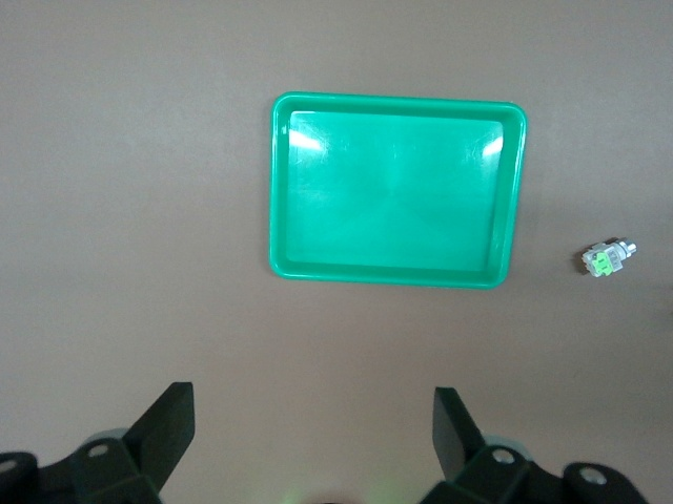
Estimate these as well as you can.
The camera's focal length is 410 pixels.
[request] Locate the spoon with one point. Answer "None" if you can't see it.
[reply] None
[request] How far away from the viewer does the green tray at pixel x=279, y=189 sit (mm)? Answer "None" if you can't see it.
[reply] Approx. 563 millimeters.
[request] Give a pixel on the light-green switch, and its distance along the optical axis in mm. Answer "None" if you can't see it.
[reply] x=607, y=259, 567 millimeters
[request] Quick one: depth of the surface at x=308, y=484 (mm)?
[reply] Approx. 683 millimeters.
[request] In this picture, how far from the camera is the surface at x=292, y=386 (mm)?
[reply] Approx. 644 millimeters.
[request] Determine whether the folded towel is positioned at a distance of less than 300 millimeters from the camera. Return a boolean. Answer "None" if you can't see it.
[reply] None
